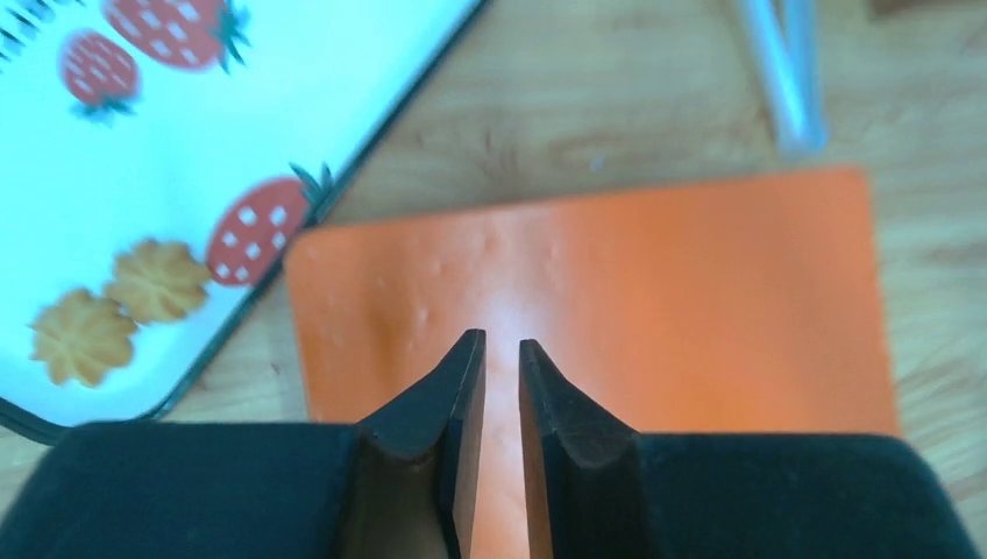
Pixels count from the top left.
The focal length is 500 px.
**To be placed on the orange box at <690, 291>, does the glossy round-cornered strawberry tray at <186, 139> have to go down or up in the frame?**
Down

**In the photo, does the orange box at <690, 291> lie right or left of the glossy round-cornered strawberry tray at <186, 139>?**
Right

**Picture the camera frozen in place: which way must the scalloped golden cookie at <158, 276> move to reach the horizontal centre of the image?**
Right

